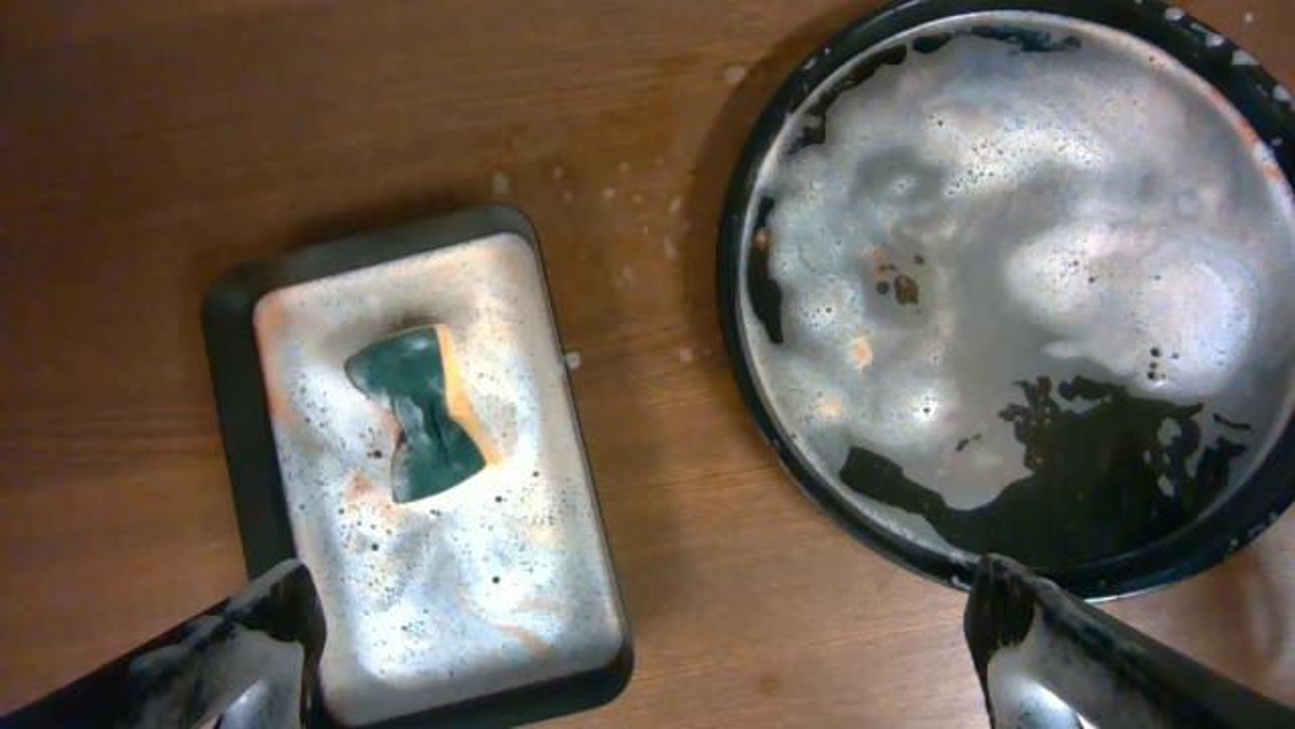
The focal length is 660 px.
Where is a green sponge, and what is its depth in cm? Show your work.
Location: (415, 414)
Endpoints: (390, 335), (448, 486)
Size in the image = √((448 - 390)² + (486 - 335)²) = 162 px
Actual size ≈ 8.7 cm
Distance from the camera = focal length × actual size / size in the image = 660 × 8.7 / 162 = 35.4 cm
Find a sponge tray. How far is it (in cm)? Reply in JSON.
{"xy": [235, 408], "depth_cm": 36.5}
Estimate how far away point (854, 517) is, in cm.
36.7
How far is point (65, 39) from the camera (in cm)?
41.2
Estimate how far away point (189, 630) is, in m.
0.07
